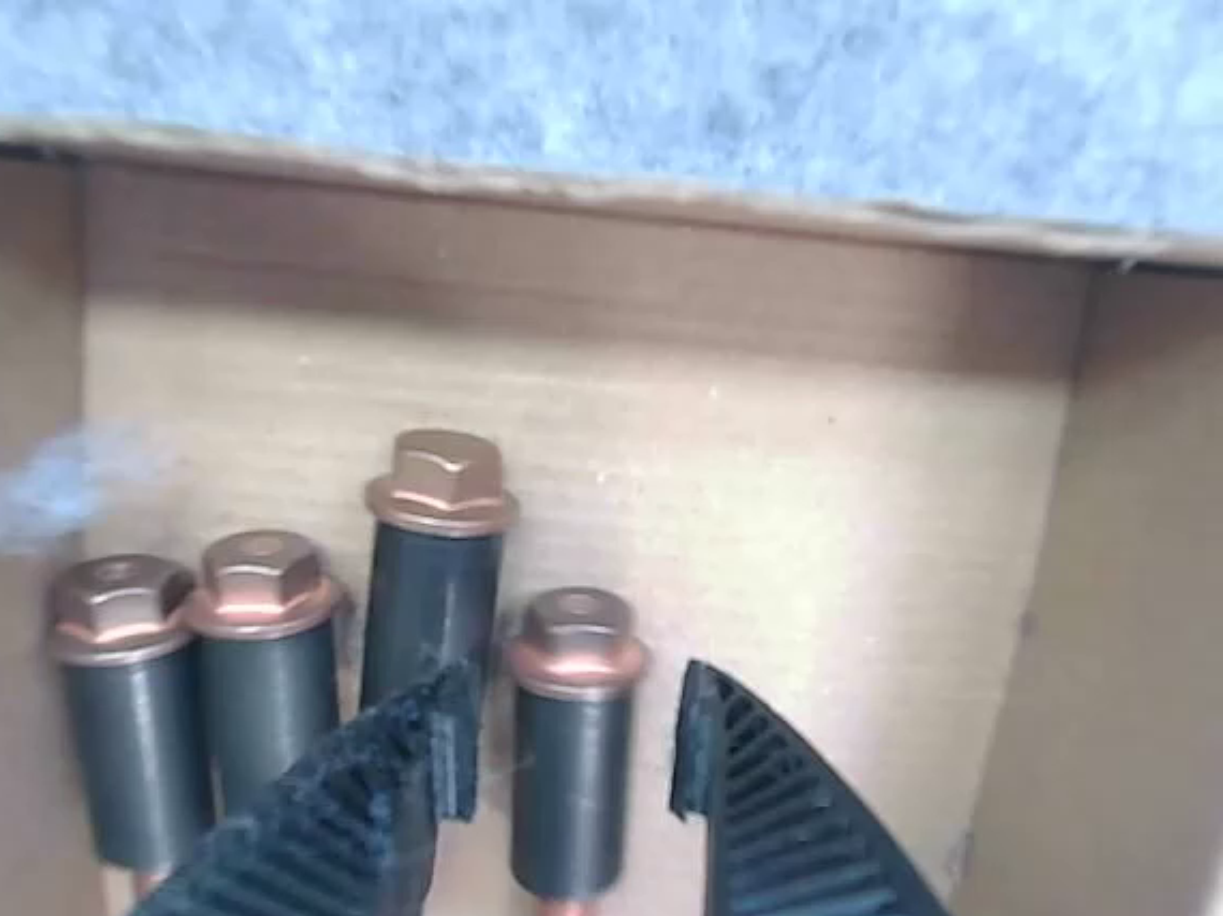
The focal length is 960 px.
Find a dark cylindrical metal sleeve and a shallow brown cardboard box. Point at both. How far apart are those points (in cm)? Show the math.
Dark cylindrical metal sleeve: at (571, 741), depth: about 13.3 cm
Shallow brown cardboard box: at (887, 455), depth: about 14.1 cm
Gap in the image plane: about 6.1 cm
Depth gap = 14.1 - 13.3 = 0.8 cm
Straight-line distance = sqrt(gap in the image plane^2 + depth gap^2) = sqrt(6.1^2 + 0.8^2) = 6.2 cm
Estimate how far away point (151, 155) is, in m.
0.10
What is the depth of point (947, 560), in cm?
14.5
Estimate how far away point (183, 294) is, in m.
0.13
